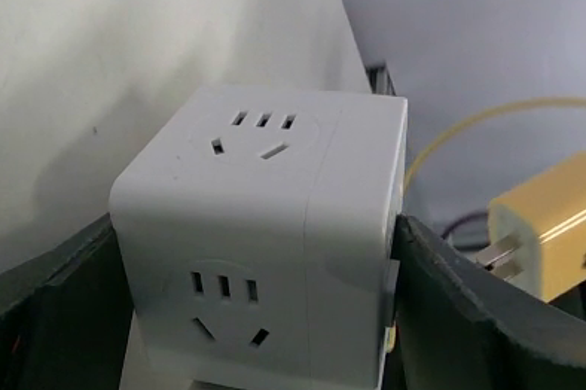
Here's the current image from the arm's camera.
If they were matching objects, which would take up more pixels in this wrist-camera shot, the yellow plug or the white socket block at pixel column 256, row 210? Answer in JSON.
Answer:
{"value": "the white socket block"}
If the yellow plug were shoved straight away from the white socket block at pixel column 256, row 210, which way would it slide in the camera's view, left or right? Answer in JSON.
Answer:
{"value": "right"}
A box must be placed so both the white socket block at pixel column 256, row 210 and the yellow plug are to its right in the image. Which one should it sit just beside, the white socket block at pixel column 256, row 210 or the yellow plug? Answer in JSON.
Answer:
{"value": "the white socket block"}
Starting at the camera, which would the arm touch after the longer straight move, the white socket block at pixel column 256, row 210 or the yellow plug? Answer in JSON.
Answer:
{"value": "the yellow plug"}
